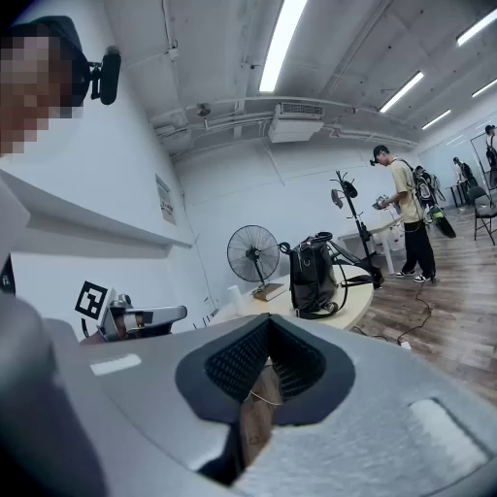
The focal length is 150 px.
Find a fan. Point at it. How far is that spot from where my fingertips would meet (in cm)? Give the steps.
Where the fingertips would meet: at (261, 310), depth ~ 10.7 cm
Fan: at (253, 248), depth ~ 199.7 cm
Ahead = object depth - fingertip depth = 199.7 - 10.7 = 189.0 cm
Right of the fingertips ~ -22.0 cm
Down from the fingertips ~ 3.6 cm
Straight-line distance = sqrt(ahead**2 + right**2 + down**2) = sqrt(189.0**2 + (-22.0)**2 + 3.6**2) = 190.3 cm
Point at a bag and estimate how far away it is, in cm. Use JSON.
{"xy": [312, 281], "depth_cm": 55.4}
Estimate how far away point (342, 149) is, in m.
3.079
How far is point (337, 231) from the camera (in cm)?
276.0
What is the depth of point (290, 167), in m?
2.670
